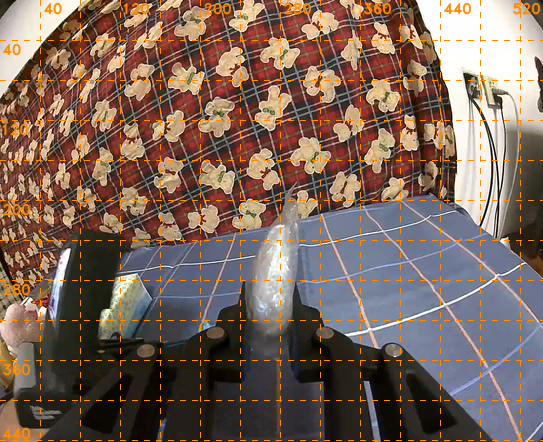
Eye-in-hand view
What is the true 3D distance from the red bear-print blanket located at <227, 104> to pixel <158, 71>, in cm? approximately 15.7 cm
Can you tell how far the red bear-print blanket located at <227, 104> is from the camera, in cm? approximately 36.9 cm
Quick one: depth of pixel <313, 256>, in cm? approximately 32.1 cm
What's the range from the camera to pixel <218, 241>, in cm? approximately 43.9 cm
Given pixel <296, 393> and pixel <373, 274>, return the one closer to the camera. pixel <296, 393>
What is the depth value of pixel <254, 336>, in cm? approximately 8.3 cm
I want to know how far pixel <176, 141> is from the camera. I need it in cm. approximately 38.6 cm
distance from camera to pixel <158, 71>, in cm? approximately 32.0 cm
